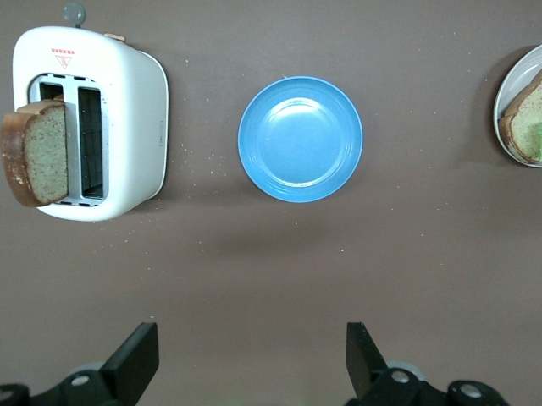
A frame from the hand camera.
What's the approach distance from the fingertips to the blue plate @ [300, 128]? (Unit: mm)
Approximately 385 millimeters

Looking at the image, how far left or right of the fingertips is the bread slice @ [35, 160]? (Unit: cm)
Left by 23.0 centimeters

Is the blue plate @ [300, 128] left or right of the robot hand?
Right

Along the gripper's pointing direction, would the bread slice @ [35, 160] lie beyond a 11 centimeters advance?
Yep

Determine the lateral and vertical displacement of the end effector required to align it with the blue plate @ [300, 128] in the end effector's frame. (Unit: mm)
Right by 52 millimeters, up by 155 millimeters

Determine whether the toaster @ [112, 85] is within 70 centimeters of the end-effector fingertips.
Yep

